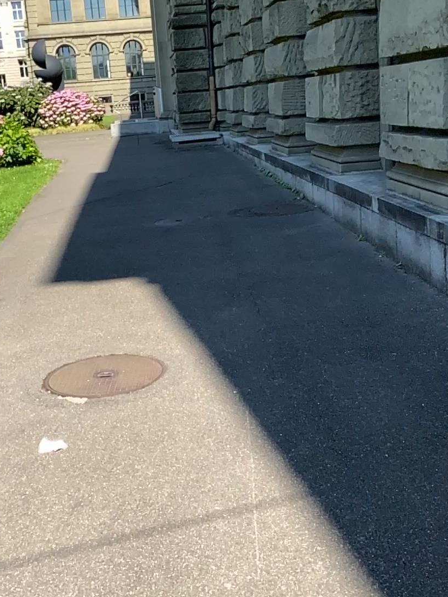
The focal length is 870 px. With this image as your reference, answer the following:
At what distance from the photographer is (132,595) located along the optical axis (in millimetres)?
2664

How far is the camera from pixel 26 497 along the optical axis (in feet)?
11.0

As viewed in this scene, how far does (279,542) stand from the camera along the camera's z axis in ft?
9.51

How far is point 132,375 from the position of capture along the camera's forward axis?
4.67 metres

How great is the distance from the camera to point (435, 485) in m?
3.15

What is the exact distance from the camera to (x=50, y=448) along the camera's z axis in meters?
3.81

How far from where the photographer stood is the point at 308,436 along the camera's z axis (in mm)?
3701

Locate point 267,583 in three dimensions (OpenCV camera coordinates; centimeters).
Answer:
(13, 87, 267)

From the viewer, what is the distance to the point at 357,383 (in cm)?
423

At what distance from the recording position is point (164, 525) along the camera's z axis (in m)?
3.07
